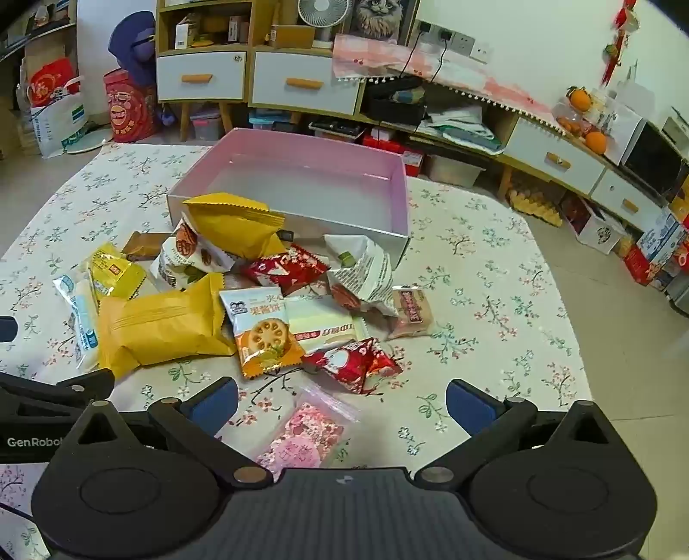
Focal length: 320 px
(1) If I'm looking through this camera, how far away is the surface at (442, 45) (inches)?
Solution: 35.0
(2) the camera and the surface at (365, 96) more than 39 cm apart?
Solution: yes
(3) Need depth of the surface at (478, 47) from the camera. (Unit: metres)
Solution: 0.881
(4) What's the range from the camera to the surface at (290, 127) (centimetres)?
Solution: 95.1
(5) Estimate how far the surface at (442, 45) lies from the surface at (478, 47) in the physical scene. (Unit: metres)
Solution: 0.162
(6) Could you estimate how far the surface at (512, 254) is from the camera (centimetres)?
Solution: 39.9
